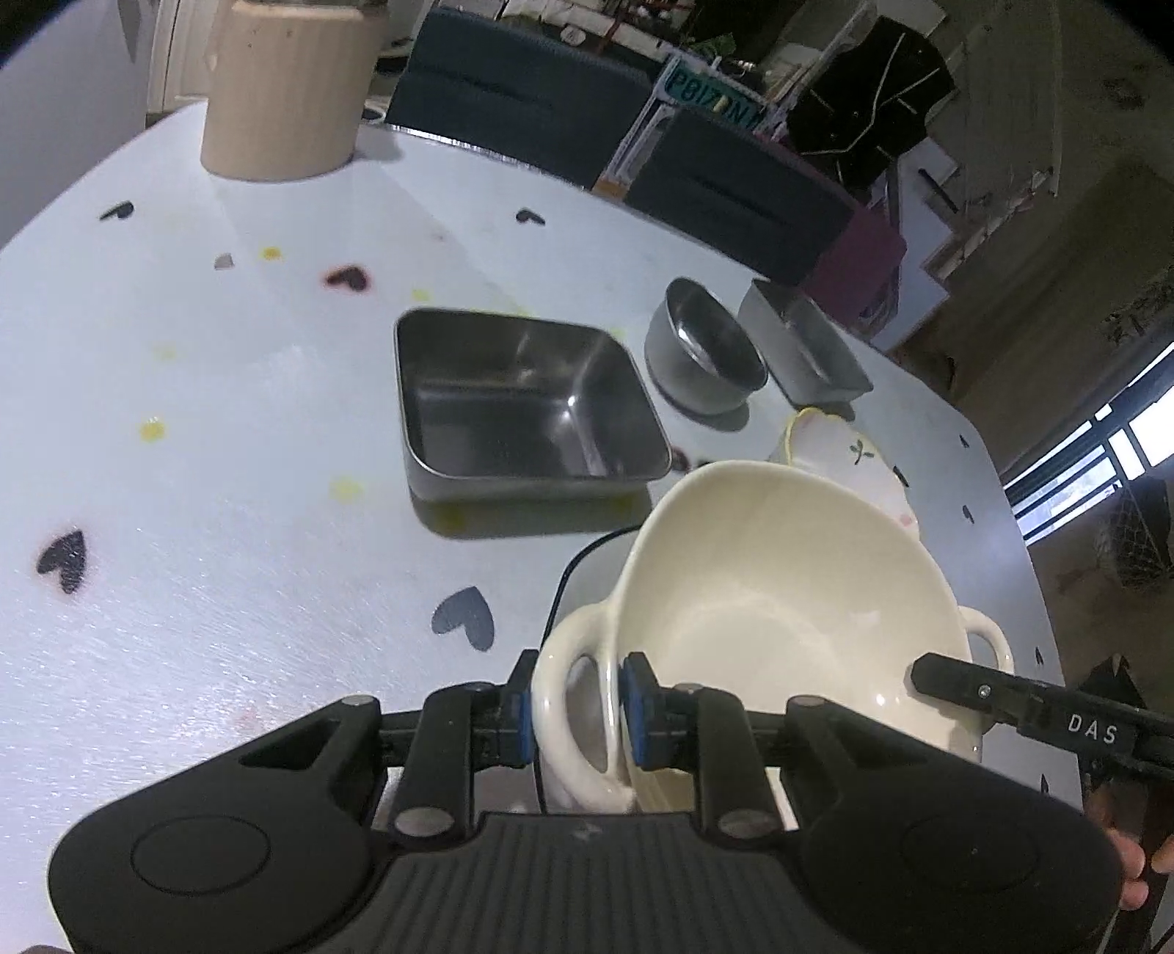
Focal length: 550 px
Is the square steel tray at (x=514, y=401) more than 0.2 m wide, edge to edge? No.
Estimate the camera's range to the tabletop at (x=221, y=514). That's 20.2 cm.
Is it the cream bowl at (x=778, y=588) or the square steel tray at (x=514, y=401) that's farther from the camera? The square steel tray is more distant.
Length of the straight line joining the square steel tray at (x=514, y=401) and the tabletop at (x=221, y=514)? I'd say 17.2 cm.
